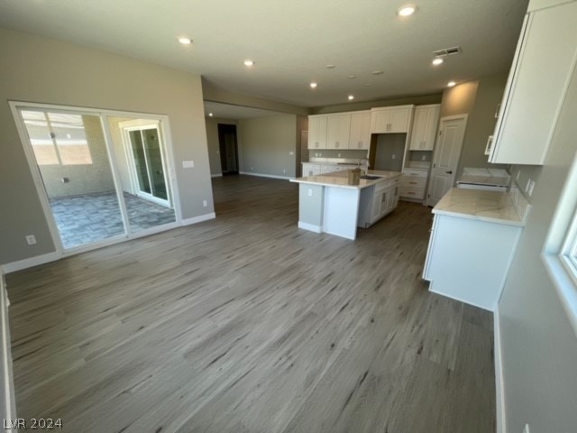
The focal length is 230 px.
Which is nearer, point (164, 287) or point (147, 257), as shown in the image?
point (164, 287)

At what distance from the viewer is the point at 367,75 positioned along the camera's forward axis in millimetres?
4242

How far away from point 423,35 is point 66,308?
4814mm

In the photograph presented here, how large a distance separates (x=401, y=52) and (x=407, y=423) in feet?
13.2

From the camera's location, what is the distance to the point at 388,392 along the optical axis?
1476 mm

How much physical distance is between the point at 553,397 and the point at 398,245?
2.88 meters

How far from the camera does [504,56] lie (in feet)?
10.8

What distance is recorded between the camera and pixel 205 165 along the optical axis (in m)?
4.64

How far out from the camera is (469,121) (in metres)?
4.67

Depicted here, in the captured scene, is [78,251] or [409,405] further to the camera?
[78,251]

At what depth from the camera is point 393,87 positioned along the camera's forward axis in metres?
5.13

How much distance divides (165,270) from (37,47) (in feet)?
9.83

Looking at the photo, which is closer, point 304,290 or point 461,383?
point 461,383

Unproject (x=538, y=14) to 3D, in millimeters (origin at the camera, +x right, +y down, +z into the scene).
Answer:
(1818, -1464, 1666)

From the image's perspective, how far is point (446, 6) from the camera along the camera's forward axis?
6.96 ft

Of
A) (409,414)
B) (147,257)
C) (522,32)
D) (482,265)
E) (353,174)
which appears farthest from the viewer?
(353,174)

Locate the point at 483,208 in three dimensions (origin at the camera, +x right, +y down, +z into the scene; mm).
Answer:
(1974, -77, 2318)

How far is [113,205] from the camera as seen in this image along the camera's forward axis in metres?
4.02

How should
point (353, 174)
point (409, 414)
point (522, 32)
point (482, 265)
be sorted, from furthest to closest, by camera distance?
point (353, 174) > point (482, 265) > point (522, 32) > point (409, 414)

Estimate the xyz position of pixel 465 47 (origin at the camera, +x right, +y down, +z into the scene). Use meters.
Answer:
(2.32, -2.21, 3.00)

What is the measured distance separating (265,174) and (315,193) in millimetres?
6870

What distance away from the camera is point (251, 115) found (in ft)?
30.6

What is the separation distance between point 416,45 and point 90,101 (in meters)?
4.39
